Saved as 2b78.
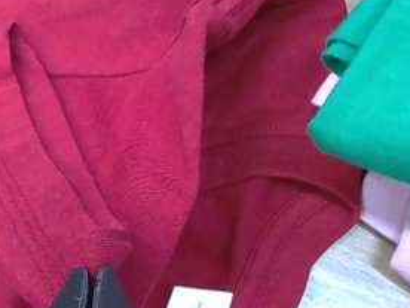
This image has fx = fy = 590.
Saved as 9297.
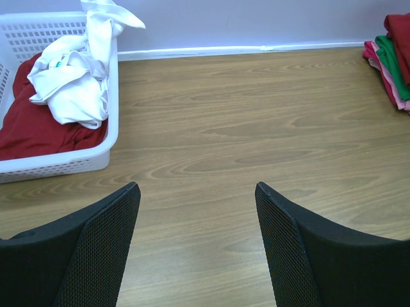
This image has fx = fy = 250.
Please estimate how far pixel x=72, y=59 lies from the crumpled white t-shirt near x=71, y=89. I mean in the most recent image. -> ~7.4cm
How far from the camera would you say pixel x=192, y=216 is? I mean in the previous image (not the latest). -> ~25.9cm
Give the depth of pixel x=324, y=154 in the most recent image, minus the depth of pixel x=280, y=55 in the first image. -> 20.5cm
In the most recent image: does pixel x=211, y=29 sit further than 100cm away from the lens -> no
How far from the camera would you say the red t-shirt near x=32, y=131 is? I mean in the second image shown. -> ~41.3cm
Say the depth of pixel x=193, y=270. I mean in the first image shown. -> ~25.1cm
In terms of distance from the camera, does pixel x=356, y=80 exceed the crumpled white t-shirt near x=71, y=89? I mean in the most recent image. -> yes
